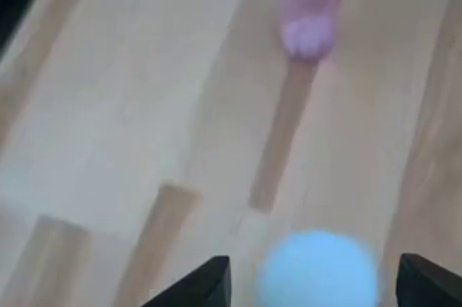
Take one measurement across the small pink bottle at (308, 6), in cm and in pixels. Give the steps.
Physical size ≈ 2.1 cm
Endpoints: (280, 6), (336, 6)
Size in pixels = 336 − 280 = 56 px
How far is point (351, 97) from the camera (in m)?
0.174
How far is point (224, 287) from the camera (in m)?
0.096
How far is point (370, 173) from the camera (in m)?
0.164
